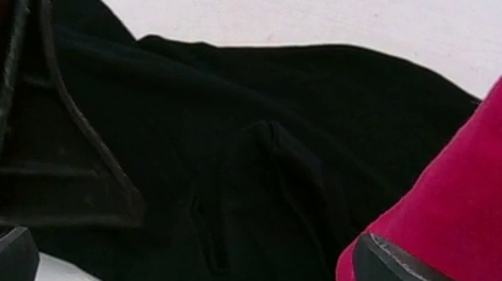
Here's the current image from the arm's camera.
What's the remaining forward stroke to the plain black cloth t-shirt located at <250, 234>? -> 107 mm
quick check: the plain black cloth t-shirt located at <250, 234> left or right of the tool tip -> right
